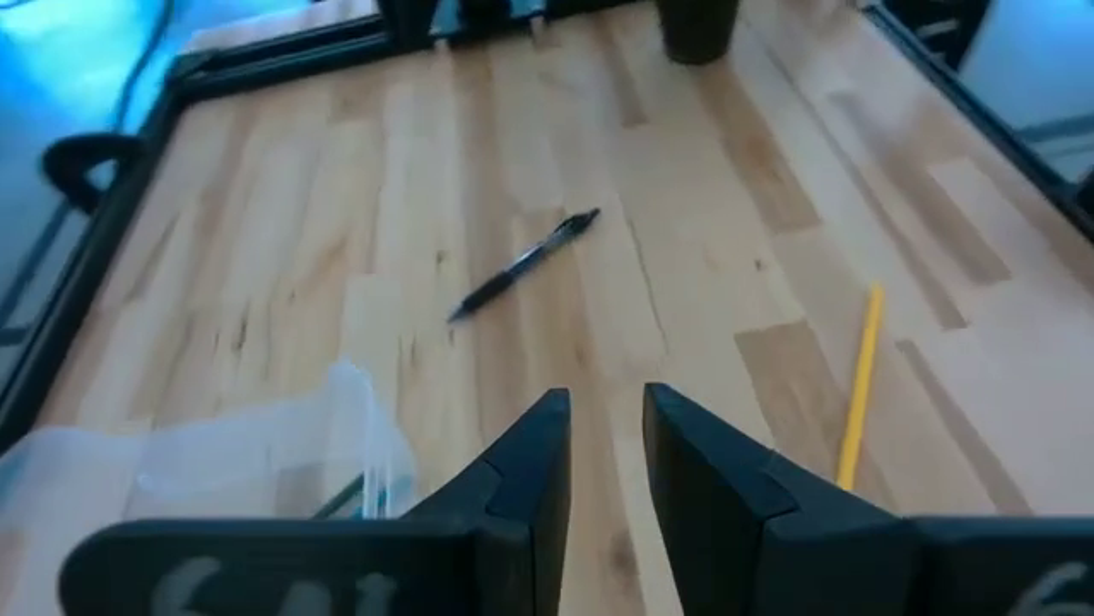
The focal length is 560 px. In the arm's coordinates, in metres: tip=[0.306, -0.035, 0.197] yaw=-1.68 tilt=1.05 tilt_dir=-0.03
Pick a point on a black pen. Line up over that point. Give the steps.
Black pen: pixel (571, 228)
Going straight down, the gripper lands: below the picture
Offset right in the picture ≈ -0.024 m
Offset up in the picture ≈ 0.262 m
Picture right, in the arm's axes = (cos(yaw), sin(yaw)) = (cos(-1.68), sin(-1.68)) = (-0.109, -0.994)
Picture up, in the arm's axes = (-sin(yaw), cos(yaw)) = (0.994, -0.109)
Move = offset right × picture right + offset up × picture up = -0.024 × (-0.109, -0.994) + 0.262 × (0.994, -0.109) = (0.263, -0.005) m
Goal = tip + move = (0.306, -0.035) + (0.263, -0.005) = (0.569, -0.040) m
Length of the move = √(0.263² + (-0.005)²) = 0.263 m
Lined up to begin with (within 0.02 m)? 0.263 ≥ 0.02, so no
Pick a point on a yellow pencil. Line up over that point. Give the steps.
Yellow pencil: pixel (864, 370)
Going straight down, the gripper lands: below the picture
Offset right in the picture ≈ 0.143 m
Offset up in the picture ≈ 0.122 m
Picture right, in the arm's axes = (cos(yaw), sin(yaw)) = (cos(-1.68), sin(-1.68)) = (-0.109, -0.994)
Picture up, in the arm's axes = (-sin(yaw), cos(yaw)) = (0.994, -0.109)
Move = offset right × picture right + offset up × picture up = 0.143 × (-0.109, -0.994) + 0.122 × (0.994, -0.109) = (0.106, -0.155) m
Goal = tip + move = (0.306, -0.035) + (0.106, -0.155) = (0.412, -0.190) m
Length of the move = √(0.106² + (-0.155)²) = 0.188 m
Lined up to begin with (within 0.02 m)? 0.188 ≥ 0.02, so no
